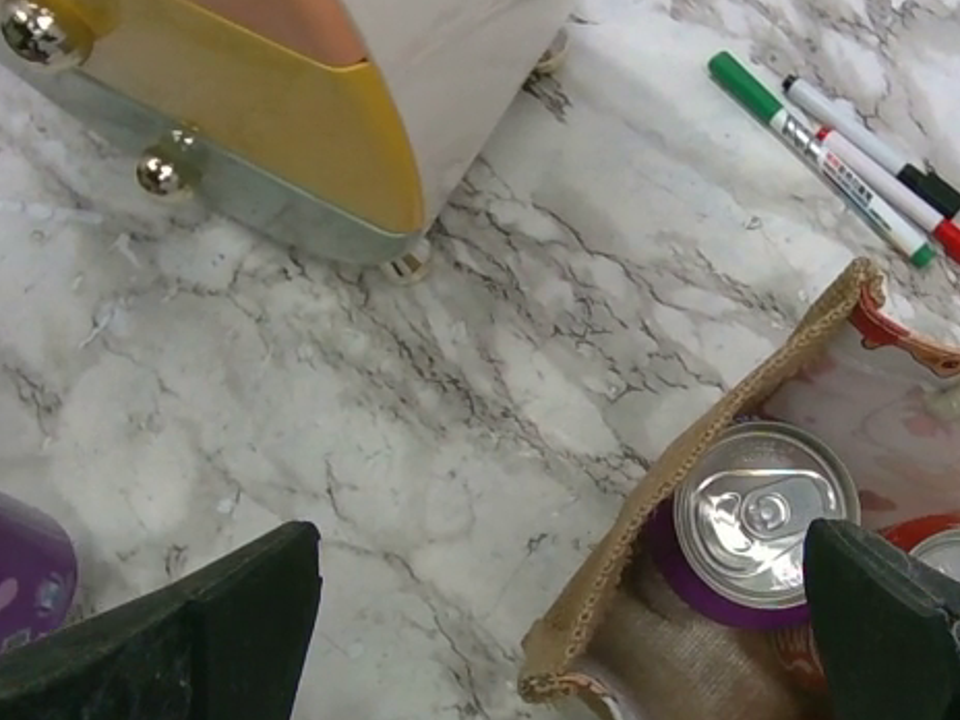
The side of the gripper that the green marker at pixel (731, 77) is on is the right.
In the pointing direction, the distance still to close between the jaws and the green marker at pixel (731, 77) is 29.7 cm.
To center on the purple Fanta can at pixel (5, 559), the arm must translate left.
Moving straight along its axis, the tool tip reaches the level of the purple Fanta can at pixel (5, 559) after 5.9 cm.
